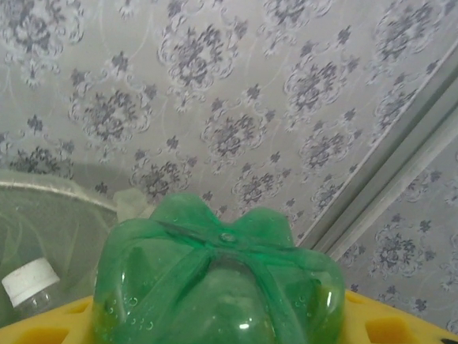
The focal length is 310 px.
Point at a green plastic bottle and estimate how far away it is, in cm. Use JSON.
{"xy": [204, 298], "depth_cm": 7.0}
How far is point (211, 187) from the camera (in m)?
0.34
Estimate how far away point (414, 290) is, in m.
0.34
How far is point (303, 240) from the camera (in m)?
0.47
